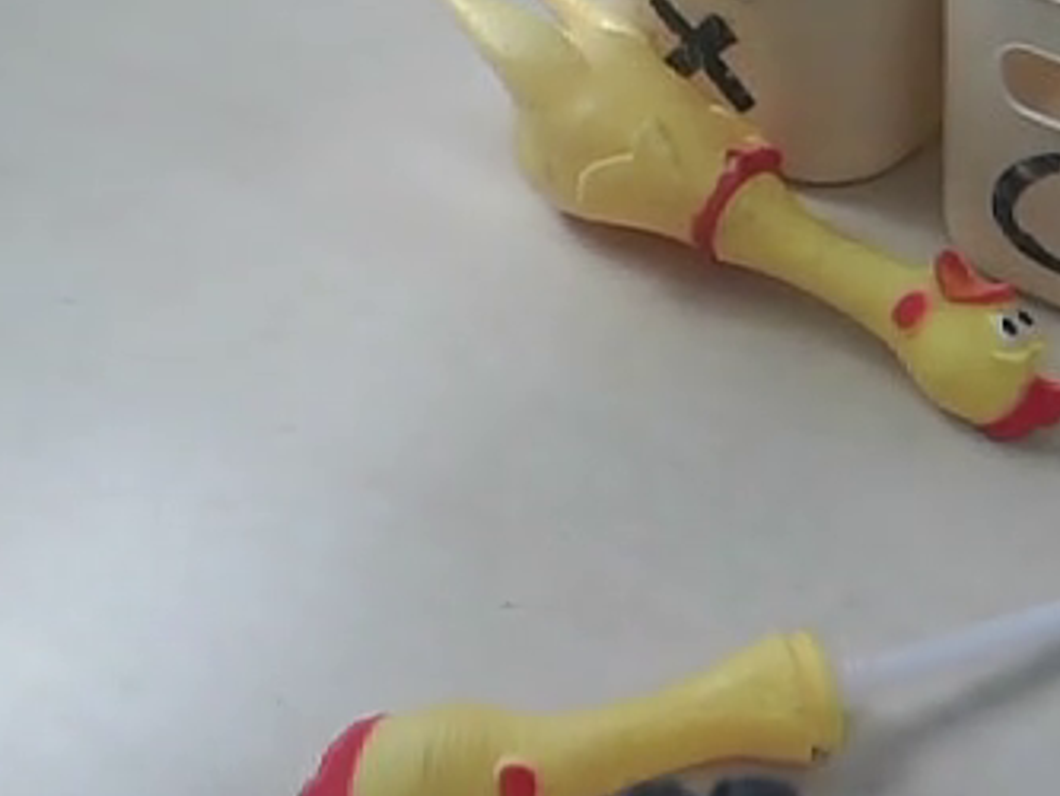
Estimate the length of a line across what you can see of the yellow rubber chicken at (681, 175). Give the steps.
True span: about 29.5 cm
Edges: (455, 15), (1040, 429)
Apparent span = sqrt((1040 - 455)^2 + (429 - 15)^2) = 717 px
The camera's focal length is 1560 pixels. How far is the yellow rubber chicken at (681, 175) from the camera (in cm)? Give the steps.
Depth = focal length * true span / apparent span = 1560 * 29.5 / 717 = 64.2 cm
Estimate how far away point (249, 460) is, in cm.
60.1
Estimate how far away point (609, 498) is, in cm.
57.8
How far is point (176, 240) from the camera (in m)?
0.695
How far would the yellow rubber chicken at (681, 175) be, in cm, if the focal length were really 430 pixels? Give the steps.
Depth = focal length * true span / apparent span = 430 * 29.5 / 717 = 17.7 cm
